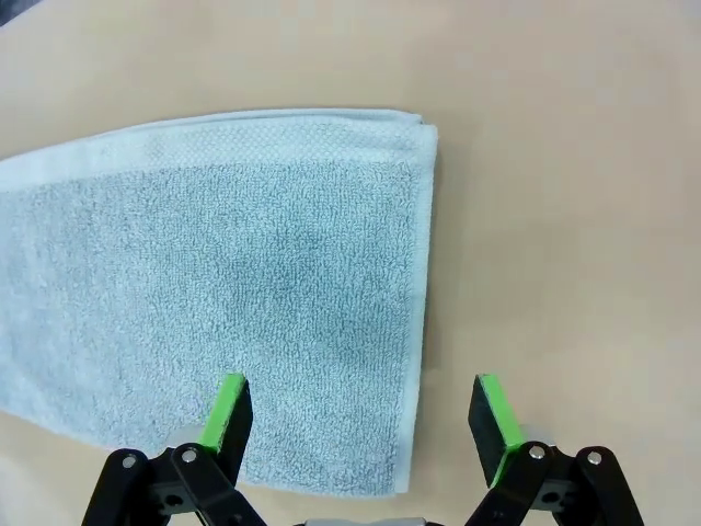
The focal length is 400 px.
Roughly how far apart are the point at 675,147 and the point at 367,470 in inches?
8.51

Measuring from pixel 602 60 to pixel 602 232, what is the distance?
0.077 m

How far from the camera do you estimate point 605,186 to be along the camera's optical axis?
142 mm

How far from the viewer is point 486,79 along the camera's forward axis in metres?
0.140

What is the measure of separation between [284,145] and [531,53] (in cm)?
11.0

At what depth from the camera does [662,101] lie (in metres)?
0.129

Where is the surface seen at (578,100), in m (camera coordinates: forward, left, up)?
(0.136, -0.095, 0.072)

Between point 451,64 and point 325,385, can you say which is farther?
point 325,385

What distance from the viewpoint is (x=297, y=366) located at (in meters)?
0.174

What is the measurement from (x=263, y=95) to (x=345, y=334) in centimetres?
10.7

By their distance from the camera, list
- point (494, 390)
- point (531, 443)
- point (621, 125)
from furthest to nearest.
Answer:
point (621, 125) → point (494, 390) → point (531, 443)

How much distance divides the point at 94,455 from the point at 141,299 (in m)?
0.141

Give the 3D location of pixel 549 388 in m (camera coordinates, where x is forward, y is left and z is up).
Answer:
(0.164, -0.092, -0.054)

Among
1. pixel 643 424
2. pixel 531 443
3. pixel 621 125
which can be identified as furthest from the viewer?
pixel 643 424

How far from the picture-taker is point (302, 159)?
0.153 m

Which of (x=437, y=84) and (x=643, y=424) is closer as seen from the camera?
(x=437, y=84)

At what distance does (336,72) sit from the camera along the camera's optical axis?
0.146m

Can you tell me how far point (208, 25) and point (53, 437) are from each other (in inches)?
11.58

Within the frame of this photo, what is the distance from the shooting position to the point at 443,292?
16.1cm

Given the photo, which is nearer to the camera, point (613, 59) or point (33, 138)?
point (613, 59)

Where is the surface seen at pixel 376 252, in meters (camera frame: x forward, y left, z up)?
(0.158, -0.010, 0.008)

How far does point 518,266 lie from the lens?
0.507 feet

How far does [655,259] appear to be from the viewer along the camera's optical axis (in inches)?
5.71
